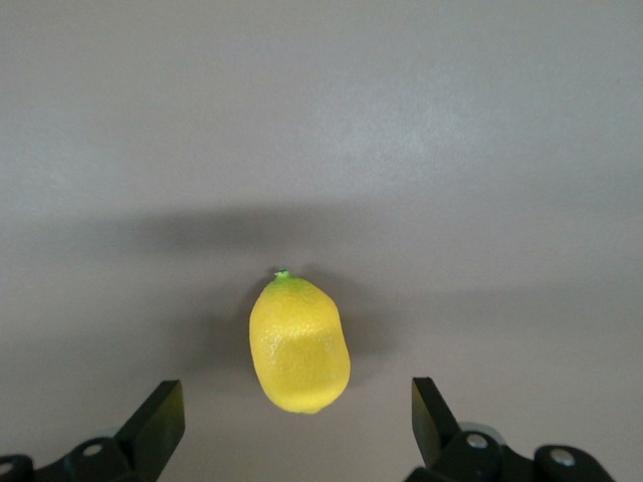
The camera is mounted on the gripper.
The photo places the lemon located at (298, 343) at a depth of 22.0 centimetres.
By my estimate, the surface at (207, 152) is 25.7 centimetres from the camera.
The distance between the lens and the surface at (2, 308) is 27.5 centimetres.
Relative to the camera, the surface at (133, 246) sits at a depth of 26.7 centimetres.
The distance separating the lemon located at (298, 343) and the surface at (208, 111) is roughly 15.8 centimetres.
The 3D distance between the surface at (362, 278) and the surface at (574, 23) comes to 21.1 centimetres.
